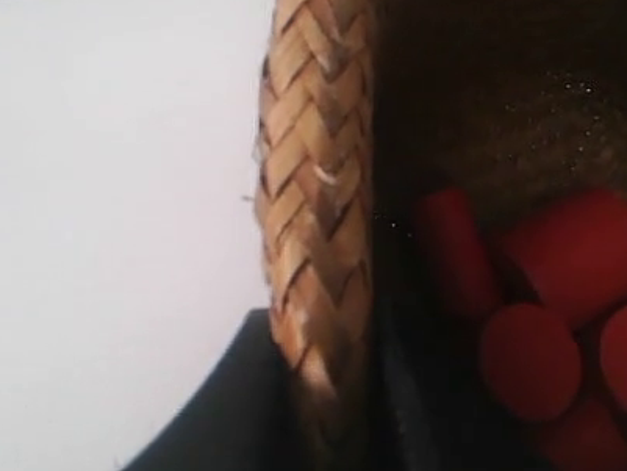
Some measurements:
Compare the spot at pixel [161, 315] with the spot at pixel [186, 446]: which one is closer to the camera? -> spot at pixel [186, 446]
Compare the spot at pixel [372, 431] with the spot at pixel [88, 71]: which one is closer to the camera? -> spot at pixel [372, 431]
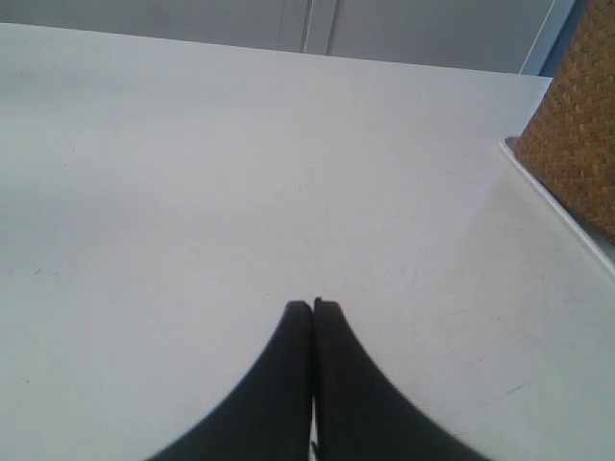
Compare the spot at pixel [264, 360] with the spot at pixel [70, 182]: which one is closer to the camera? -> spot at pixel [264, 360]
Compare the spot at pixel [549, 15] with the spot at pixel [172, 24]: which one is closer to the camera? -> spot at pixel [172, 24]
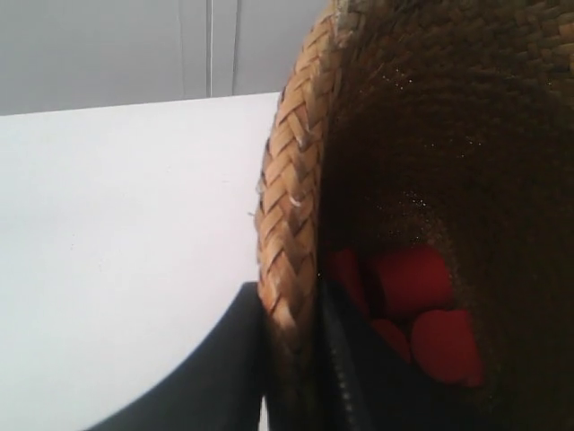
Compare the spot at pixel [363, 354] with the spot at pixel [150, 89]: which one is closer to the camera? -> spot at pixel [363, 354]
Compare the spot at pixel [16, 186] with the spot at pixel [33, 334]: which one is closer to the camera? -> spot at pixel [33, 334]
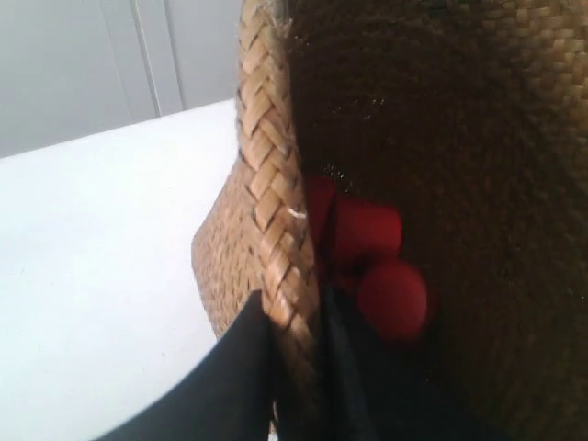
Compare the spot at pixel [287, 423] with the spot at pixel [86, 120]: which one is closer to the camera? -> spot at pixel [287, 423]
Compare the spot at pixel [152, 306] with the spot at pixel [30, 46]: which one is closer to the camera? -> spot at pixel [152, 306]
